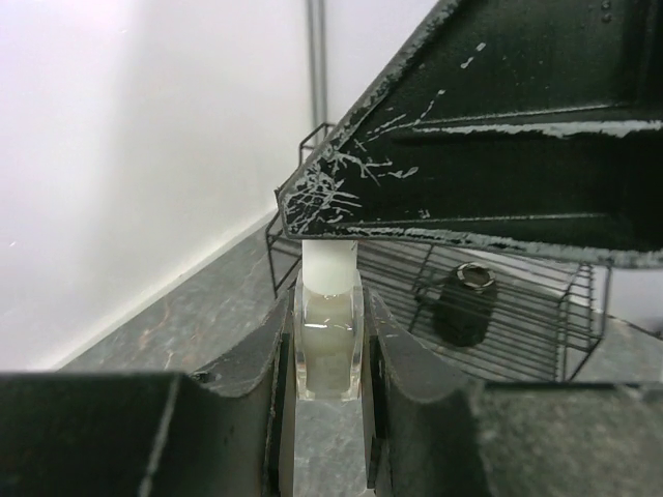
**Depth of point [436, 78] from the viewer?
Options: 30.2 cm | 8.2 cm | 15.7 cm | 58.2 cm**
8.2 cm

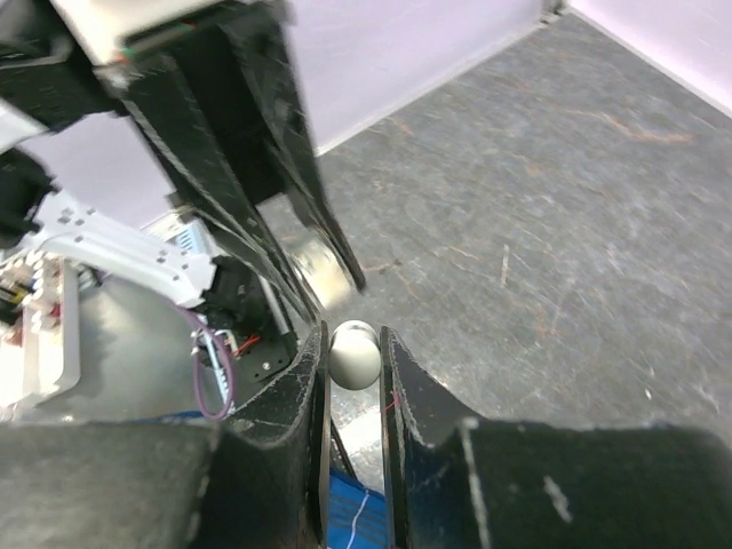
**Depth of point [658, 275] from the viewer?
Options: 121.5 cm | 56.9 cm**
56.9 cm

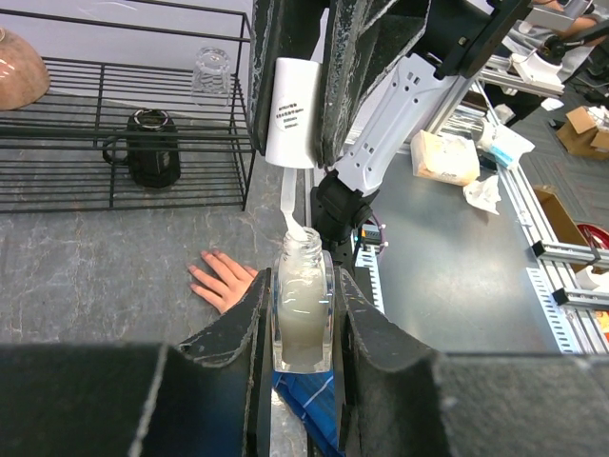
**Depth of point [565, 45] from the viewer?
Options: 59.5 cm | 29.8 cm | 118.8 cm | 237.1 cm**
118.8 cm

